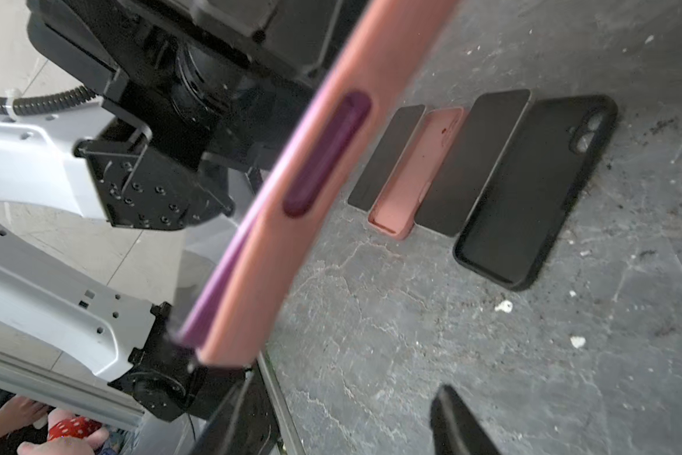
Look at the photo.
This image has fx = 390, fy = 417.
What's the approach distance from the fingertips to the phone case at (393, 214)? ~30.8 cm
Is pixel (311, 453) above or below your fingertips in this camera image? below
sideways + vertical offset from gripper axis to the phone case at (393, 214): right 5.9 cm; down 14.2 cm
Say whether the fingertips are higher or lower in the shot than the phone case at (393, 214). lower
